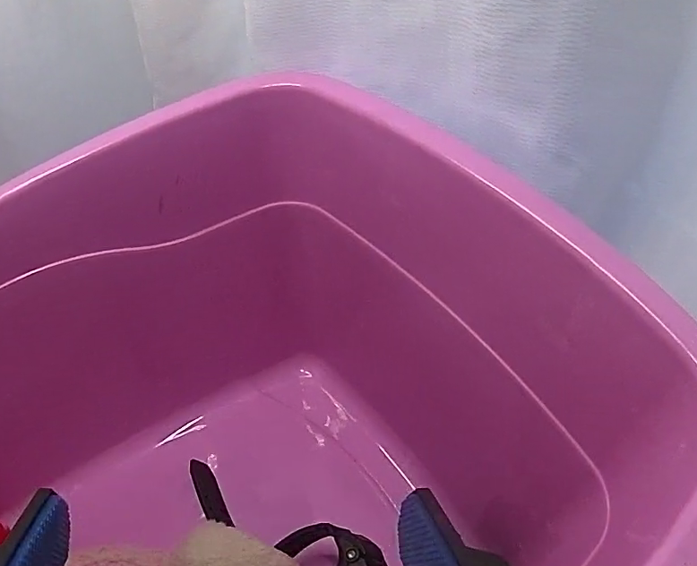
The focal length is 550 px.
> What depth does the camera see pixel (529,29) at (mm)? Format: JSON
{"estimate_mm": 157}
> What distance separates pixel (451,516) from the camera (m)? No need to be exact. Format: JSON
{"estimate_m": 0.28}
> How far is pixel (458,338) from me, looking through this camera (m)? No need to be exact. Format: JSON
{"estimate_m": 0.23}
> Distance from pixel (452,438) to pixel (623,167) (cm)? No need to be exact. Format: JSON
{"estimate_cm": 15}
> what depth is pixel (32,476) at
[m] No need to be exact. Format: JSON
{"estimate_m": 0.27}
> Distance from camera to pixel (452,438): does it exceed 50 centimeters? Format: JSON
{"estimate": false}
